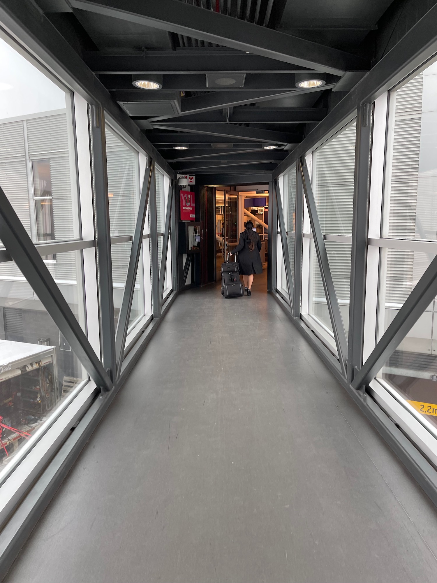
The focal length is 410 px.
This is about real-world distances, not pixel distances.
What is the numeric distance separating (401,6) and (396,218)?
56.6 inches

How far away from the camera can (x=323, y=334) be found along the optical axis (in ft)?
17.6

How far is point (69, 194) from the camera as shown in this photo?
131 inches

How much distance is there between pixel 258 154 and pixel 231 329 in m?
3.28

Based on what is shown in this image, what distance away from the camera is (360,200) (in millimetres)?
3484

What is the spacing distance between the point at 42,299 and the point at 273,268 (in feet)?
24.4

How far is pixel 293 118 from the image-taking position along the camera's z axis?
15.6 feet

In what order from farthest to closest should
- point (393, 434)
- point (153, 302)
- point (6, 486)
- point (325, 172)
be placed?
1. point (153, 302)
2. point (325, 172)
3. point (393, 434)
4. point (6, 486)

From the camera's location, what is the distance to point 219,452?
9.21ft

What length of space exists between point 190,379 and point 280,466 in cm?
173

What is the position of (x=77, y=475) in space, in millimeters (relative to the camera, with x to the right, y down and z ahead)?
(-875, 1144, 2543)

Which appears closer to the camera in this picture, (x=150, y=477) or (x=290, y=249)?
(x=150, y=477)

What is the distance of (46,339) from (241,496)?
165cm

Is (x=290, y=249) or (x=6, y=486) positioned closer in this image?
(x=6, y=486)

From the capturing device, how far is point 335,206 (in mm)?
4910

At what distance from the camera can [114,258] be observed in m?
4.44

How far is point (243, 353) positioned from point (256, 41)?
338 cm

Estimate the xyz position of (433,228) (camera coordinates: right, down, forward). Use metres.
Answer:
(1.41, -0.41, 2.67)

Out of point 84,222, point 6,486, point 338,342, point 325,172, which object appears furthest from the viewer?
point 325,172

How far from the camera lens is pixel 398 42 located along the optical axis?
2609mm

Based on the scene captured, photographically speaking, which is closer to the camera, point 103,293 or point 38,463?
point 38,463

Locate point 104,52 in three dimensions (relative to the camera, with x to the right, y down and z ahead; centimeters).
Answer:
(-88, -185, 315)

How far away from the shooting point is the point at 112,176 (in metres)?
4.52
